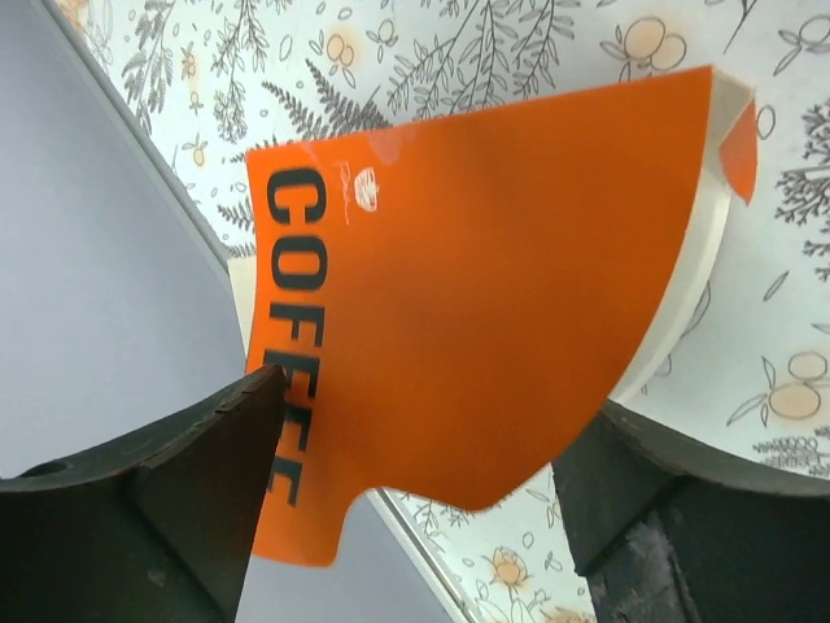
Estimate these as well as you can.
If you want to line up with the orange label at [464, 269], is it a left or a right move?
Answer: Right.
